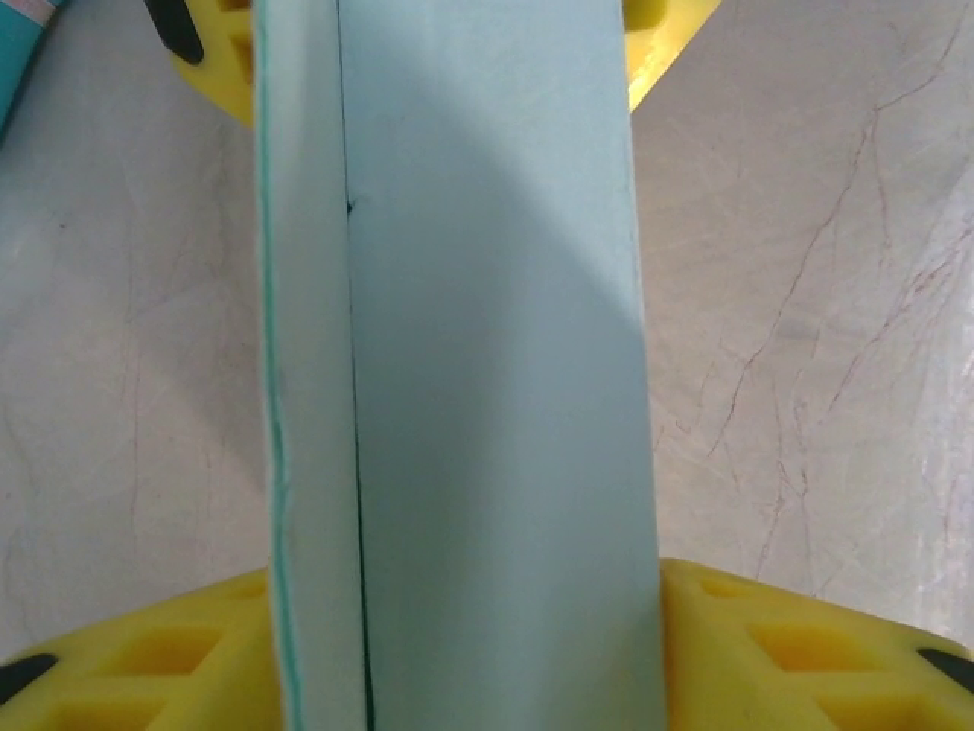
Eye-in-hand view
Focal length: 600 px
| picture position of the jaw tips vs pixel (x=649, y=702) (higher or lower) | Higher. |
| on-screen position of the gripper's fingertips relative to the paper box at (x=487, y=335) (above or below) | Below. |
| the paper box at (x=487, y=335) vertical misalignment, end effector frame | 41 millimetres up. |
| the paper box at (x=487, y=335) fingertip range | 42 millimetres. |
